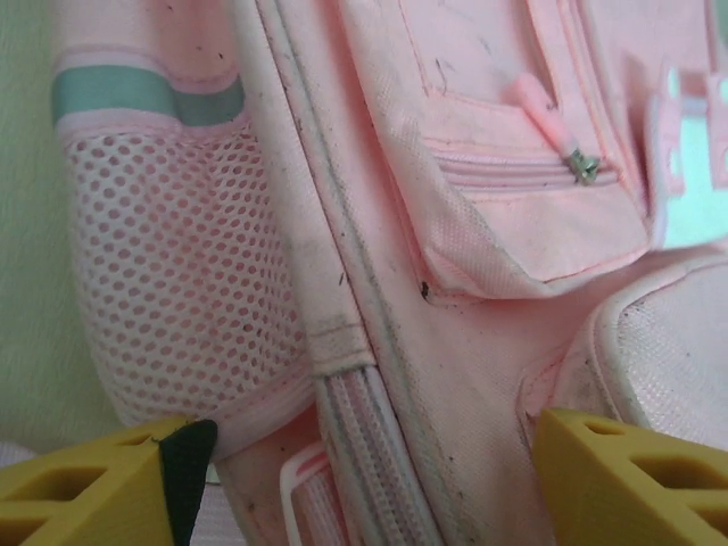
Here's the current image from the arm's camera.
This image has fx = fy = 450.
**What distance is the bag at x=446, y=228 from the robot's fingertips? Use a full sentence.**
From the end effector fingertips to the bag at x=446, y=228 it is 4.7 cm.

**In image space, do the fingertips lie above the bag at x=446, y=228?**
No.

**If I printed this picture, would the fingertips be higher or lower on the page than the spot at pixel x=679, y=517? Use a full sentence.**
The fingertips are higher in the picture.

